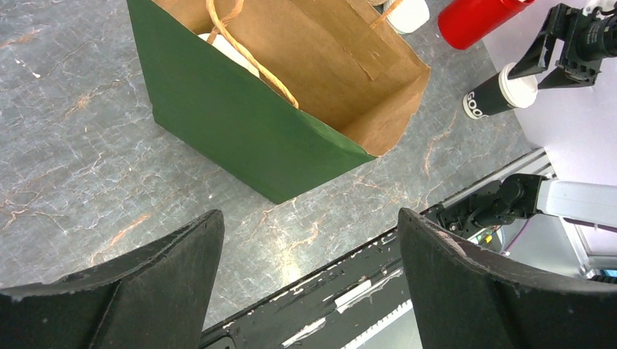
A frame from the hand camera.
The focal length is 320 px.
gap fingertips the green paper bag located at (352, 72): 22 cm
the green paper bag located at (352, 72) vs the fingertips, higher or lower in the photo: higher
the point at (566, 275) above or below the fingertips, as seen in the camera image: below
